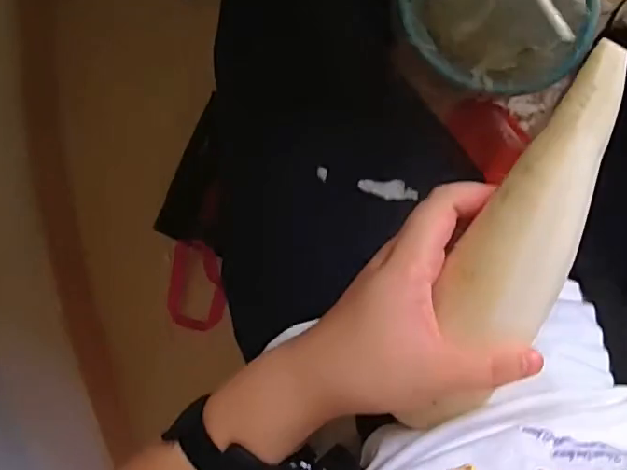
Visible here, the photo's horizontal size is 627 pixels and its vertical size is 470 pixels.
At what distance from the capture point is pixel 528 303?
244 millimetres

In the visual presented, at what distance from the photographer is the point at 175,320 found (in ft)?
3.681

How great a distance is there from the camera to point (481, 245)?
253 mm

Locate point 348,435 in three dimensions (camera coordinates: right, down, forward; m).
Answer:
(0.019, 0.122, 0.334)

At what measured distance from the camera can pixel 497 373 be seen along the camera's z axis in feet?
0.799

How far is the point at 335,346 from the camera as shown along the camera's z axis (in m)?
0.266

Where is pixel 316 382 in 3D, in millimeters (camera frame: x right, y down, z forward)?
(1, 70, 265)

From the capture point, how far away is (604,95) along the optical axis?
0.227 metres

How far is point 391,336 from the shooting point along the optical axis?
0.255 m

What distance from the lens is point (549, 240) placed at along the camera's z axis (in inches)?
9.35

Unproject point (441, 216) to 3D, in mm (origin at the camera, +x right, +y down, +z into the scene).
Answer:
(61, -9, 271)

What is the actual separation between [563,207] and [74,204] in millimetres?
1058

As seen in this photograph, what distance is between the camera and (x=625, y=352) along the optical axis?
31.2 centimetres
